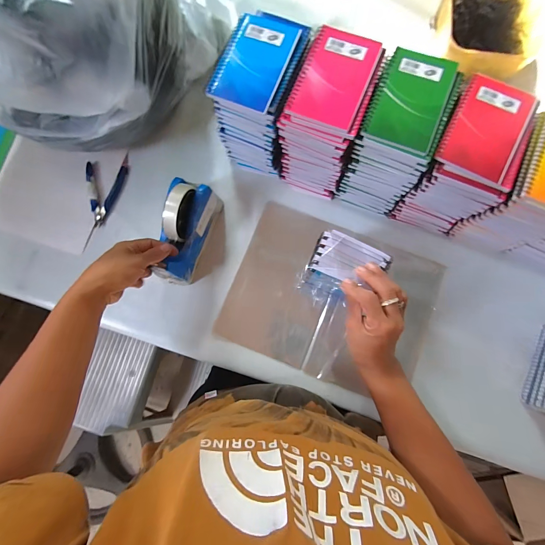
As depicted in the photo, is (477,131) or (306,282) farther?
(306,282)

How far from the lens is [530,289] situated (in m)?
0.47

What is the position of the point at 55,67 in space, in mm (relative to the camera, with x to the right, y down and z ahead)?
(-221, -209, 289)

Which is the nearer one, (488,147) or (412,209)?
(488,147)

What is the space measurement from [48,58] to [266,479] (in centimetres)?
43.3

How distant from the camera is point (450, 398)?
1.474 ft

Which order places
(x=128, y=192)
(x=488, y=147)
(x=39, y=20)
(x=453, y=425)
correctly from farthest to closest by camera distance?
(x=128, y=192)
(x=453, y=425)
(x=488, y=147)
(x=39, y=20)

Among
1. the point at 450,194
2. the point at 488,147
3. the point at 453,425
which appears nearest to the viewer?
the point at 488,147

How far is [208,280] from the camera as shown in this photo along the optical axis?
0.49m

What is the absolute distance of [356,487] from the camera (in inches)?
8.70

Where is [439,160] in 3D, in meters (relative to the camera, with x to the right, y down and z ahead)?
(0.201, -0.134, 0.341)

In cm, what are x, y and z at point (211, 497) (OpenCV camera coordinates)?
(-4.2, 15.6, 19.6)

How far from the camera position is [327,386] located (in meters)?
0.46

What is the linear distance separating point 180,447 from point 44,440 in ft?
0.49

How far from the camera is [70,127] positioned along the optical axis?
1.304ft

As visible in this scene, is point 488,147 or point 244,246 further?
point 244,246

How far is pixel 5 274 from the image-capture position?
0.49 metres

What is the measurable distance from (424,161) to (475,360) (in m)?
0.34

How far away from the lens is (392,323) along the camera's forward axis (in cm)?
31.5

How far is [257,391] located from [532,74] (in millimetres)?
777

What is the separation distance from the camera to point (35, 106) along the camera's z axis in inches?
14.81

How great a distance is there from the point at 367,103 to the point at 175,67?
1.014 ft

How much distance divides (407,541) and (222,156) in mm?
551
